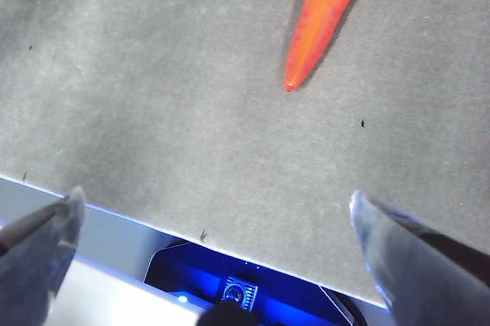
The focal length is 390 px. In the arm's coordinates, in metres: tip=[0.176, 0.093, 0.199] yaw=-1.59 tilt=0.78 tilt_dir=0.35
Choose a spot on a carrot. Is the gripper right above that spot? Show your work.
Carrot: pixel (326, 3)
Where the gripper would land: (300, 239)
Error right in the image ≈ 0.037 m
Error up in the image ≈ 0.182 m
Image right, in the arm's axes = (cos(yaw), sin(yaw)) = (cos(-1.59), sin(-1.59)) = (-0.019, -1.000)
Image up, in the arm's axes = (-sin(yaw), cos(yaw)) = (1.000, -0.019)
Move = error right · image right + error up · image up = 0.037 · (-0.019, -1.000) + 0.182 · (1.000, -0.019) = (0.181, -0.040) m
Goal = tip + move = (0.176, 0.093) + (0.181, -0.040) = (0.357, 0.053) m
Length of the move = √(0.181² + (-0.040)²) = 0.185 m
Lined up (within 0.02 m)? 0.185 ≥ 0.02, so no
